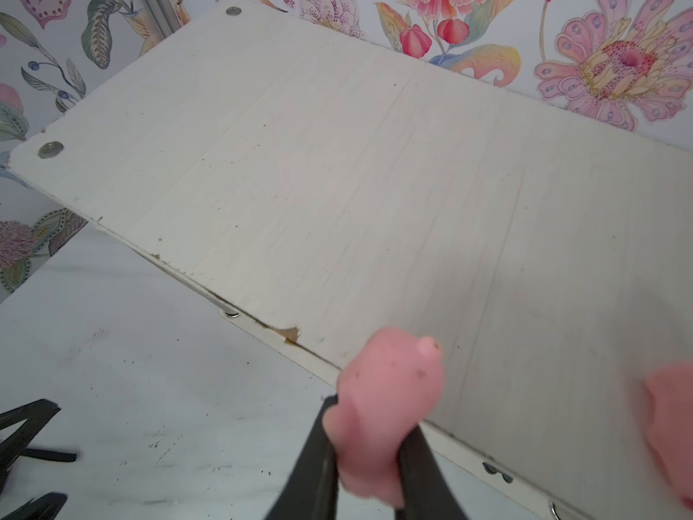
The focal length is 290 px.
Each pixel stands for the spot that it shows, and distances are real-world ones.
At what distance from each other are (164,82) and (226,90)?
0.04 metres

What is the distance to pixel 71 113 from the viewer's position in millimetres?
184

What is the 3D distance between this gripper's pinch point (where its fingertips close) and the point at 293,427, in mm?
378

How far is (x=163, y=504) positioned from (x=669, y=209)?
0.57 meters

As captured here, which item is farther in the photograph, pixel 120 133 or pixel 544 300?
pixel 120 133

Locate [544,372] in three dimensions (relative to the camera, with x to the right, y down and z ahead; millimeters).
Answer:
(81, 43, 116)

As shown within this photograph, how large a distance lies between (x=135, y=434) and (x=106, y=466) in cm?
4.2

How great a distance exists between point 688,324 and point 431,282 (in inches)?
4.51

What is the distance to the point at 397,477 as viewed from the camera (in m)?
0.07

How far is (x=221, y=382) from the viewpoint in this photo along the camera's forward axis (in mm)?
451

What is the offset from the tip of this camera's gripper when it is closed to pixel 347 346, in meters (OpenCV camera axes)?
(-0.004, -0.012, 0.027)

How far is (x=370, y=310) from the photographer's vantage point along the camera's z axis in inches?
5.10

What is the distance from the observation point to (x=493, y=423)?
11.0 cm

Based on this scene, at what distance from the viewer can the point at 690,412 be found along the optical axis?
0.302 feet

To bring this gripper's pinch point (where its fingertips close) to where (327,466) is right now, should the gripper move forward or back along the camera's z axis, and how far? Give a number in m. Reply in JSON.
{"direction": "back", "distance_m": 0.028}

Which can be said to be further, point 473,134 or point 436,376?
point 473,134

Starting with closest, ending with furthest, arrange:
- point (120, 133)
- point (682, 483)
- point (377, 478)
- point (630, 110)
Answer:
point (377, 478) → point (682, 483) → point (120, 133) → point (630, 110)

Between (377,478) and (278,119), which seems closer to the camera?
(377,478)

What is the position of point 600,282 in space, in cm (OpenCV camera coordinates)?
(12.1, 1.0, 13.1)

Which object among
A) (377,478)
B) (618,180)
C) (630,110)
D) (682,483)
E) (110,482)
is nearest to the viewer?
(377,478)

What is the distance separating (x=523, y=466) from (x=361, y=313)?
0.08 m

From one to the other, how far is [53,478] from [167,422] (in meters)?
0.14

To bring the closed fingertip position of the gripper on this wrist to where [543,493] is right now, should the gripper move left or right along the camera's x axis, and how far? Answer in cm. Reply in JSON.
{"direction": "right", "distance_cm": 6.5}

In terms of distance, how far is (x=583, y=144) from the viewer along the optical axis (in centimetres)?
16.6

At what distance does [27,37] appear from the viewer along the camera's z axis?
1.430 feet

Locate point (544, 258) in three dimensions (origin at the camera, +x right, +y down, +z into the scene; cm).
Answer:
(9.7, -0.1, 13.6)

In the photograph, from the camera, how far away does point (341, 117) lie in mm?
179
